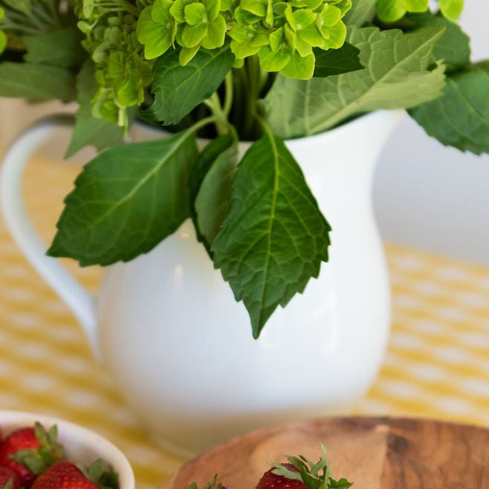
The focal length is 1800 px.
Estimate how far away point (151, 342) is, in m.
0.838
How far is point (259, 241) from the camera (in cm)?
75.5
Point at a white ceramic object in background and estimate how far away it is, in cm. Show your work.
Position in the image: (206, 323)
Opposite edges: (84, 327), (388, 286)
Size in pixels = √((388 − 84)² + (327 − 286)²) = 307 px
Physical size ≈ 14.2 cm
Distance = focal length × physical size / size in pixels = 1800 × 14.2 / 307 = 83.3 cm
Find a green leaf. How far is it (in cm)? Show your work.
Position in the image: (270, 231)
Opposite edges: (258, 336), (274, 135)
Size in pixels = √((274 − 258)² + (336 − 135)²) = 202 px
Physical size ≈ 8.4 cm
Distance = focal length × physical size / size in pixels = 1800 × 8.4 / 202 = 74.9 cm
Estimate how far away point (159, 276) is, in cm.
82.8
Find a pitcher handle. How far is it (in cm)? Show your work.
Position in the image: (30, 233)
Opposite edges: (14, 140), (96, 357)
Size in pixels = √((96 − 14)² + (357 − 140)²) = 232 px
Physical size ≈ 11.2 cm
Distance = focal length × physical size / size in pixels = 1800 × 11.2 / 232 = 86.9 cm
